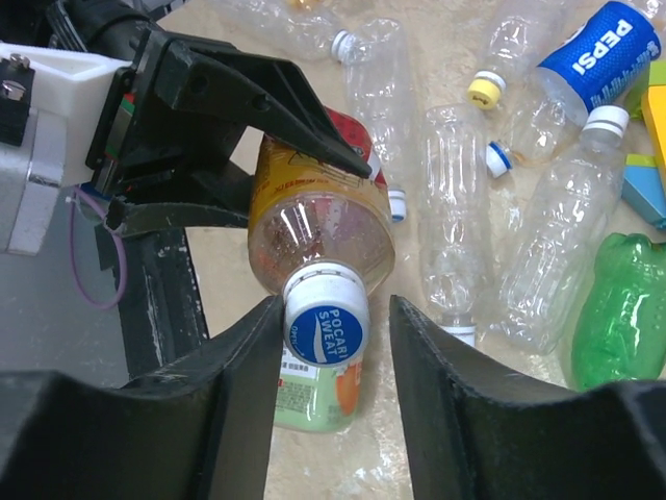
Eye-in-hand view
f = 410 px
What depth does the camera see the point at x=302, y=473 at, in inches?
Roughly 15.5 inches from the viewpoint.
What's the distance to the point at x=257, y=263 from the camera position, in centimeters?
Maybe 17.6 centimeters.
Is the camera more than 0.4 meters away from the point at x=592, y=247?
no
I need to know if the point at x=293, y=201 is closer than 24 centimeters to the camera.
yes
